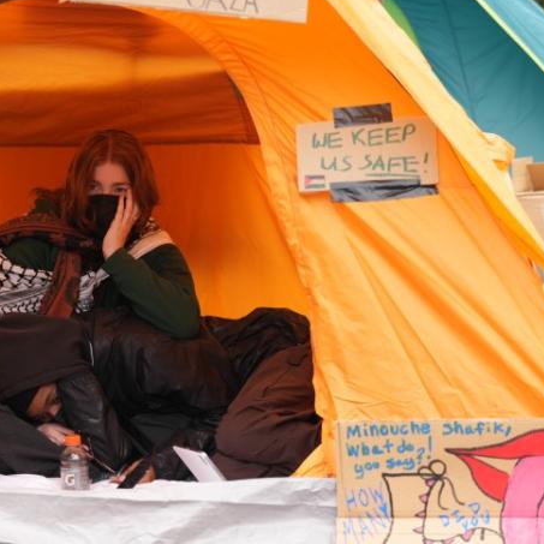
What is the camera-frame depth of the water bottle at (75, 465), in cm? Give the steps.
Opposite edges: (75, 433), (75, 490)
Actual size parallel to the image plane ≈ 14.6 cm
Size in the image = 490 - 433 = 57 px
Focal length ≈ 3350 px
Distance from the camera = focal length × actual size / size in the image = 3350 × 14.6 / 57 = 858.1 cm
